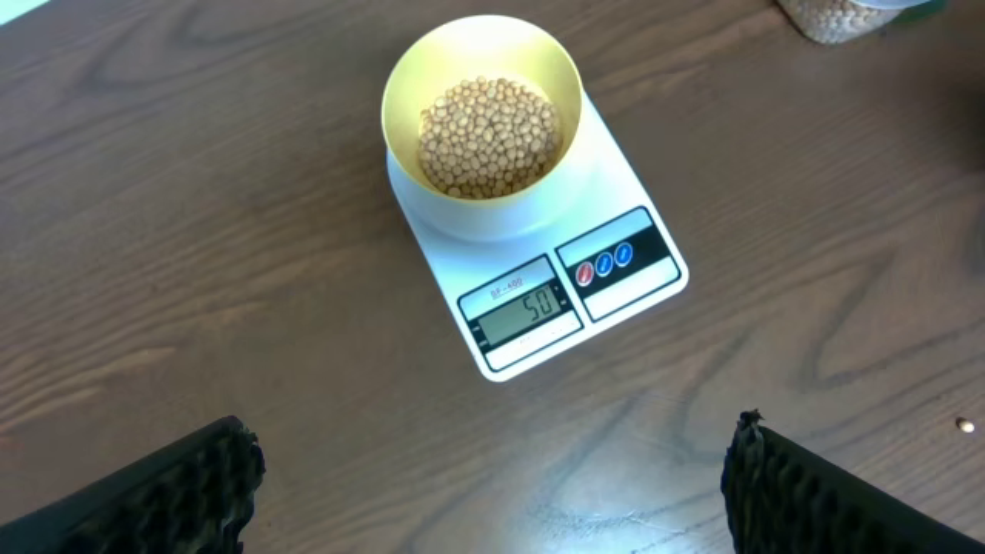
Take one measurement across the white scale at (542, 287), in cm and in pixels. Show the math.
Physical size ≈ 14.9 cm
Edge pixels: (441, 289), (642, 188)
Size in pixels = sqrt((642 - 441)^2 + (289 - 188)^2) = 225 px
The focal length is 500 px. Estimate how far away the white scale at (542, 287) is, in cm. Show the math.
Depth = focal length * physical size / size in pixels = 500 * 14.9 / 225 = 33.1 cm
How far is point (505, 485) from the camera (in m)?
0.324
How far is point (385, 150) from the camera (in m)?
0.380
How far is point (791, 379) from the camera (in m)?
0.321
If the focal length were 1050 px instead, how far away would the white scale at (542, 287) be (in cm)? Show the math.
Depth = focal length * physical size / size in pixels = 1050 * 14.9 / 225 = 69.5 cm
